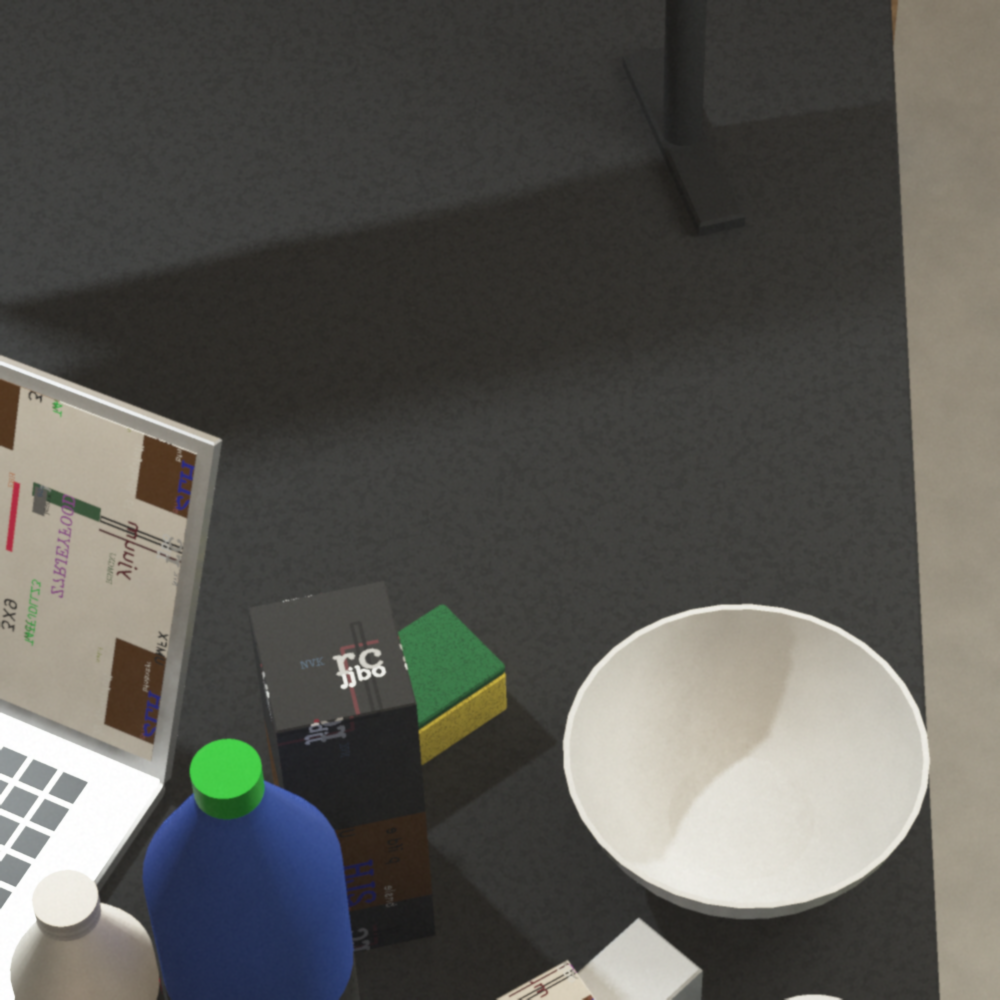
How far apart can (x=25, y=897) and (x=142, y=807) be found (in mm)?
79

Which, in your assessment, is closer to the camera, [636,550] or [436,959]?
[436,959]

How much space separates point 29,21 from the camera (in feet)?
6.728

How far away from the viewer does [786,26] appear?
6.657ft

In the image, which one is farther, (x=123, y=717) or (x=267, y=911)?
(x=123, y=717)

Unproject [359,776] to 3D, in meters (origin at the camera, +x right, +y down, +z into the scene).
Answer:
(-0.067, 0.132, 1.478)

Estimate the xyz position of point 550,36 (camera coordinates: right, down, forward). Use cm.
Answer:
(3.3, -30.3, 202.9)

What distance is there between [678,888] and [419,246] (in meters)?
0.495

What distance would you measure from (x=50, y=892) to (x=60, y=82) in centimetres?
76.6

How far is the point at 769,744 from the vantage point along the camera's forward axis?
1.668 m

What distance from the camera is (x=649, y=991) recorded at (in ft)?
5.059

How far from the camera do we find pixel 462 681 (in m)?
1.658

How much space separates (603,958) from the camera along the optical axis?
1554 mm

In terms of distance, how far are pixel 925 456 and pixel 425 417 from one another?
1.166m

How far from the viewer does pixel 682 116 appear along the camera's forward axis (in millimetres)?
1926

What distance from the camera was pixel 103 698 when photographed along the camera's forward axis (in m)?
1.652

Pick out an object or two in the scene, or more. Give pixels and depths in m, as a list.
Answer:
- bottle (248, 890): 1.323 m

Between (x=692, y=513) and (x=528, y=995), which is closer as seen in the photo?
(x=528, y=995)
